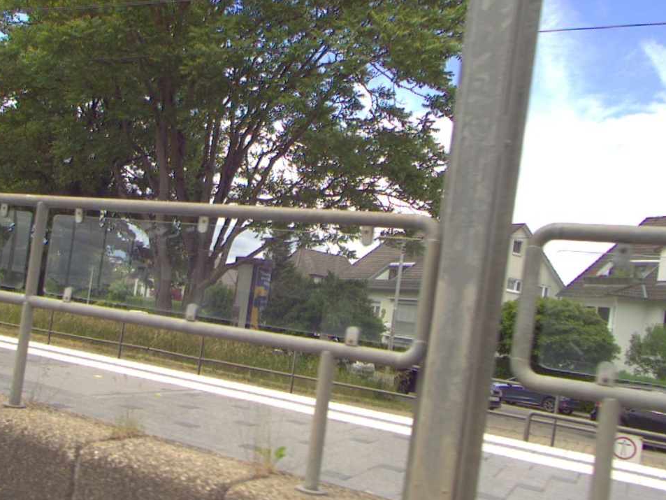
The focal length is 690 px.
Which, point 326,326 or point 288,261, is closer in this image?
point 326,326

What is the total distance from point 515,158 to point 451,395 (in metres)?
0.71

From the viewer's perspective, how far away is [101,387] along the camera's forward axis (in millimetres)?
3908

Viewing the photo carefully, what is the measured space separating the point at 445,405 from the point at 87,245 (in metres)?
29.0

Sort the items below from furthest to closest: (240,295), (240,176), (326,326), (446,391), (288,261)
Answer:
(288,261) > (240,295) > (240,176) > (326,326) > (446,391)

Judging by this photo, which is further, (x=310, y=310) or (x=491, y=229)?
(x=310, y=310)

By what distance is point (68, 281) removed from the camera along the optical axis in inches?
1119

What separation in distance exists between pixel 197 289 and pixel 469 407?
18.9m

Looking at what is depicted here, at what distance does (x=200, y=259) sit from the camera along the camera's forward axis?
2052 centimetres

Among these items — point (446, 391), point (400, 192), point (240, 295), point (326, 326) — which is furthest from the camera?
point (240, 295)

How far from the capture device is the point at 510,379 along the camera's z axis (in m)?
2.21

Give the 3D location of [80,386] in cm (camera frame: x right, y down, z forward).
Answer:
(-147, 76, 380)

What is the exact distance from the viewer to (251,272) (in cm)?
2757

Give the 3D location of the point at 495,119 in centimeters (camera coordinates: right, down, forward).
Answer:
(46, -36, 217)

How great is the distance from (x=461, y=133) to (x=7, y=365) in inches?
131

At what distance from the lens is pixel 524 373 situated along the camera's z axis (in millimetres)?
2077

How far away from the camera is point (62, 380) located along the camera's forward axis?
3885 millimetres

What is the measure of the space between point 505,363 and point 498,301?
0.18 metres

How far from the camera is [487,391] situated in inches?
85.5

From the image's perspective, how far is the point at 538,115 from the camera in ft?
7.86

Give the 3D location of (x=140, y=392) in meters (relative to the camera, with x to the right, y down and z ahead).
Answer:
(-1.13, 0.81, 3.89)

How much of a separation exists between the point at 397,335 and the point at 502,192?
49628 millimetres
